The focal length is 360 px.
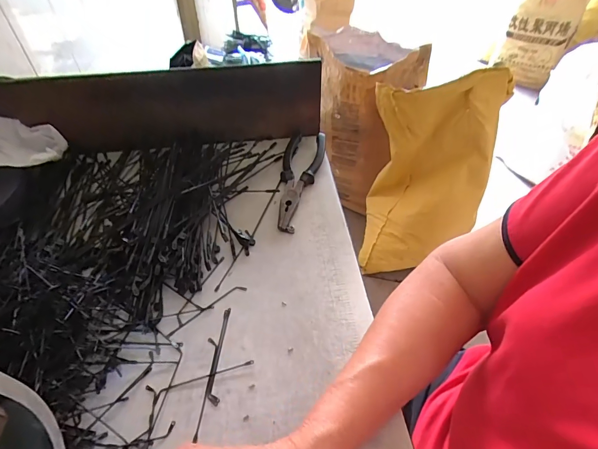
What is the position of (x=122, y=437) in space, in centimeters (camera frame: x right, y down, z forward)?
(-13.8, 16.6, 27.8)

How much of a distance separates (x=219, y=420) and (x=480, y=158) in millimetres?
950

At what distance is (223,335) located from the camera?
33.8 cm

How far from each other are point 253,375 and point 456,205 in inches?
34.82

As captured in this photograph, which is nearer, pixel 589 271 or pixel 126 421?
pixel 589 271

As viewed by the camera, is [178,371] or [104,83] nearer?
[178,371]

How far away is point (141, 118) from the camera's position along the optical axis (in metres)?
0.500

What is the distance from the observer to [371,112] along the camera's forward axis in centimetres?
109.4

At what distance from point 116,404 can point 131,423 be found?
2.2 cm

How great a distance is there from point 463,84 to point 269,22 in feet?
5.934

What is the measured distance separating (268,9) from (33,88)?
2.129 meters

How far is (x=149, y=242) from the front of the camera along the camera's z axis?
36.9 centimetres

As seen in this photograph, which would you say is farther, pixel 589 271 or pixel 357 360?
pixel 357 360

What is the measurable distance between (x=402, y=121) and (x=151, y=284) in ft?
2.627

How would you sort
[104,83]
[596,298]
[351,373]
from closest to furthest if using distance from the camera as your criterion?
[596,298] < [351,373] < [104,83]

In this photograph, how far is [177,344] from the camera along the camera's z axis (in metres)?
0.330

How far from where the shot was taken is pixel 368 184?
1323 millimetres

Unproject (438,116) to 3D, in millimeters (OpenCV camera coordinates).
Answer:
(360, -279, 916)

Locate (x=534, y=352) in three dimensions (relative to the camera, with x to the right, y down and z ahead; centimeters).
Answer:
(14.2, 7.7, 21.4)

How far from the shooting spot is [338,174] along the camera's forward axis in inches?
50.74

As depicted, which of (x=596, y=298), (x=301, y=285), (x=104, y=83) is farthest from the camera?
(x=104, y=83)

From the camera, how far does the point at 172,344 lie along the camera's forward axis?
1.087 ft

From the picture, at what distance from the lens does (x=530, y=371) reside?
0.216m
